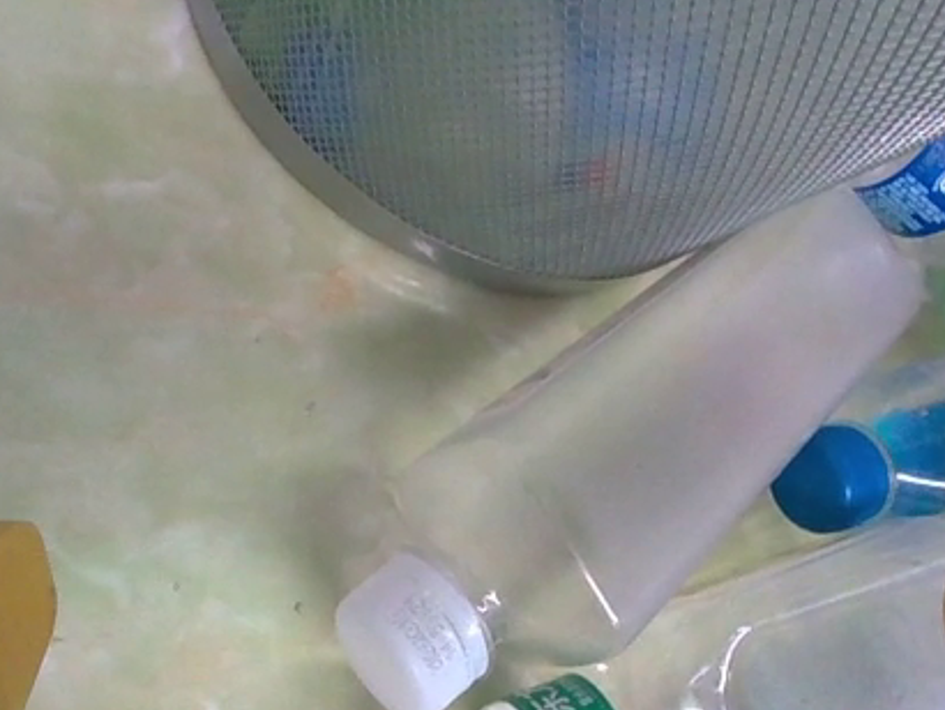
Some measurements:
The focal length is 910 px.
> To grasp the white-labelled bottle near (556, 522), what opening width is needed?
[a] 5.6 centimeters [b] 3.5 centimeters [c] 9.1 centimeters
[a] 5.6 centimeters
